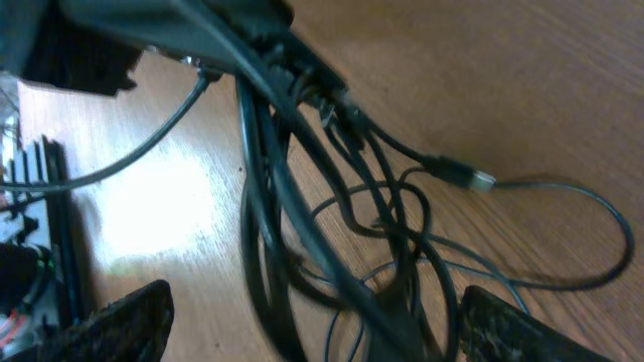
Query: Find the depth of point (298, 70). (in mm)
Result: 111 mm.
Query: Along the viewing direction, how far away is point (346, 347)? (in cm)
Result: It's 23.5 cm away.
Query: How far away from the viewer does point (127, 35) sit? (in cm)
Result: Approximately 10.1 cm.
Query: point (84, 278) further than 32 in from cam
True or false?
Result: False.
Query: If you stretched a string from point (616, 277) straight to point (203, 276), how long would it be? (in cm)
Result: roughly 30.4 cm
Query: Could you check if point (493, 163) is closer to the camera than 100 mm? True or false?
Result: False.
